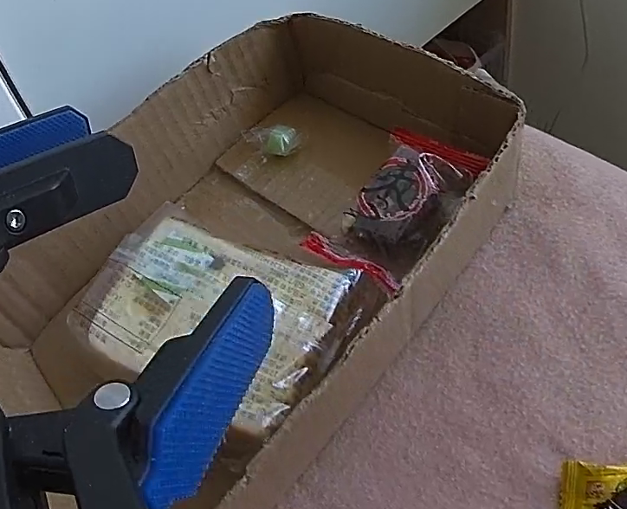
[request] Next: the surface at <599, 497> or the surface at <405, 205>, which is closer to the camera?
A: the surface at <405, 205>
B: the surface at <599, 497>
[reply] B: the surface at <599, 497>
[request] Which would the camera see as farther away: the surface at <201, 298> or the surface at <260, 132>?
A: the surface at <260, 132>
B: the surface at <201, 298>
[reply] A: the surface at <260, 132>
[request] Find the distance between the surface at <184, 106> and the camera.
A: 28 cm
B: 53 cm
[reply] A: 28 cm
